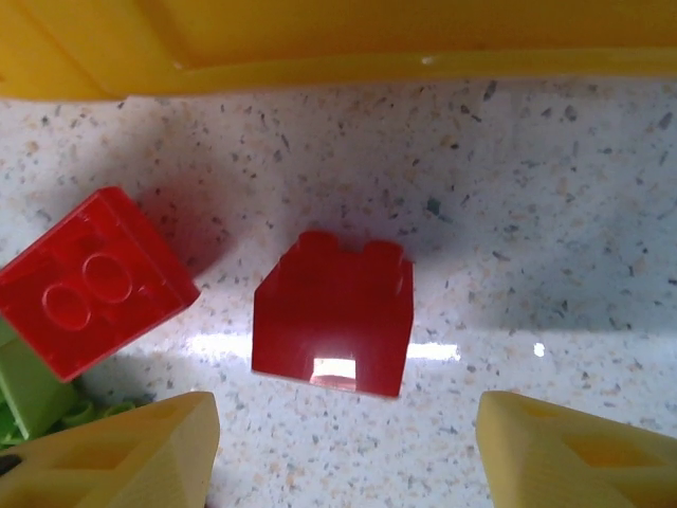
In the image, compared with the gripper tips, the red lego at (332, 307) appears higher.
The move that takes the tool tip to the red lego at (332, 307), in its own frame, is 0.003 m to the left, 0.025 m up and 0.004 m forward.
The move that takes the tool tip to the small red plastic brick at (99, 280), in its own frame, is 0.059 m to the left, 0.024 m up and 0.017 m forward.
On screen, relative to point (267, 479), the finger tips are higher.
